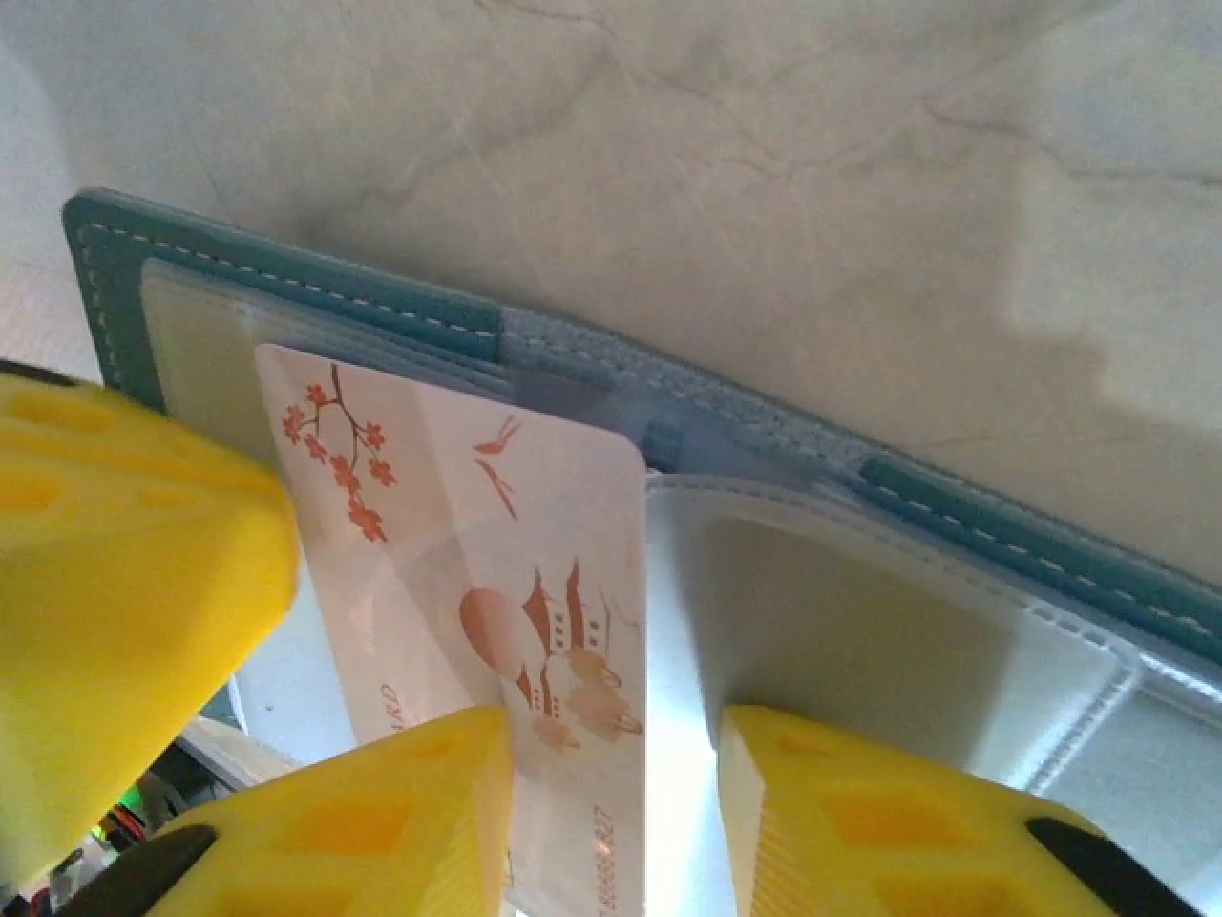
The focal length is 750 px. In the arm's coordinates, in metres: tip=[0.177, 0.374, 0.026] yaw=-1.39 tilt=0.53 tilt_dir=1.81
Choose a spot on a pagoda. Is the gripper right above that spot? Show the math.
Pagoda: at (575, 627)
Spot straight below the gripper: (614, 744)
Offset right in the image ≈ -0.004 m
Offset up in the image ≈ 0.019 m
Image right, in the arm's axes = (cos(yaw), sin(yaw)) = (cos(-1.39), sin(-1.39)) = (0.180, -0.984)
Image up, in the arm's axes = (-sin(yaw), cos(yaw)) = (0.984, 0.180)
Move = offset right * image right + offset up * image up = -0.004 * (0.180, -0.984) + 0.019 * (0.984, 0.180) = (0.018, 0.007) m
New position = tip + move = (0.177, 0.374) + (0.018, 0.007) = (0.195, 0.381) m
Distance to move = sqrt(0.018^2 + 0.007^2) = 0.019 m
Lined up (within 0.02 m)? 0.019 < 0.02, so yes
